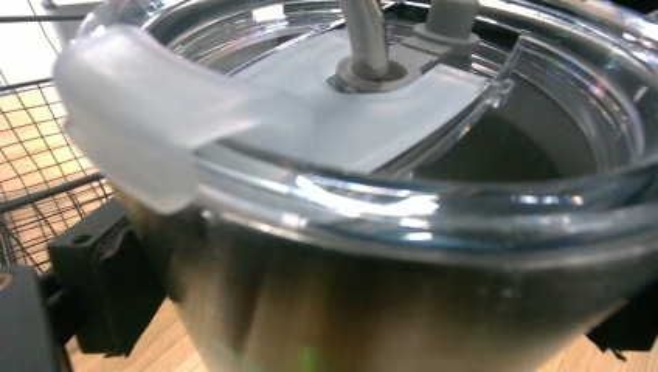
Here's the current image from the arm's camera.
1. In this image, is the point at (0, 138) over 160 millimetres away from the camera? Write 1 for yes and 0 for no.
1
